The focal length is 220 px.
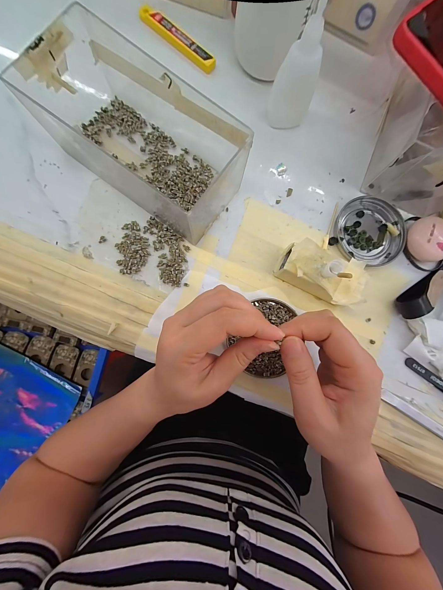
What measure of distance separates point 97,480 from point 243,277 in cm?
28.0

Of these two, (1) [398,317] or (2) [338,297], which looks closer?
(2) [338,297]

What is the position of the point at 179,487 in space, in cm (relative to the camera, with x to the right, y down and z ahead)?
(-3.8, 18.1, 19.3)

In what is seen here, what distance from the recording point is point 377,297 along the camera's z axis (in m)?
0.24

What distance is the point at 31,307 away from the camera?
0.23m

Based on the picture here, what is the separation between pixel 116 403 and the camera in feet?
0.70

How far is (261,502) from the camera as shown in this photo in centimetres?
20.3

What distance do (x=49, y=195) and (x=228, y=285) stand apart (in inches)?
8.35

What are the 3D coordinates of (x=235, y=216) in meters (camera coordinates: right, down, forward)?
(0.016, -0.085, 0.247)

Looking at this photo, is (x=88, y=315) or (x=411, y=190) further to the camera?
(x=411, y=190)

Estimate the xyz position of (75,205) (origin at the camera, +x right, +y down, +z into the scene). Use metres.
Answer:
(-0.155, -0.094, 0.243)

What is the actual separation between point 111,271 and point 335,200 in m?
0.26

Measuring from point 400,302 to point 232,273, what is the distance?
0.18m

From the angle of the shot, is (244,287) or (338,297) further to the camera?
(244,287)

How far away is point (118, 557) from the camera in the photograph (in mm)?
141

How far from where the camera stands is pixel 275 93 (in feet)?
0.79

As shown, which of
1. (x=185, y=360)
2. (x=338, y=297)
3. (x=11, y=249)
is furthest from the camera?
(x=11, y=249)

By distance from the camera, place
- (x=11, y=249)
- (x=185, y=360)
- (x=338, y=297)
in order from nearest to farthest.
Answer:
(x=185, y=360)
(x=338, y=297)
(x=11, y=249)

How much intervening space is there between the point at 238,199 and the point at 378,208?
0.16 meters

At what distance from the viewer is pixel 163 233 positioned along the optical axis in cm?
23.6

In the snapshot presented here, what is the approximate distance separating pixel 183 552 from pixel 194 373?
134 millimetres

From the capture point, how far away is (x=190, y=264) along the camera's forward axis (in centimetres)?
23.7

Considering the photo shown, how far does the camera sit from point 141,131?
0.25 metres
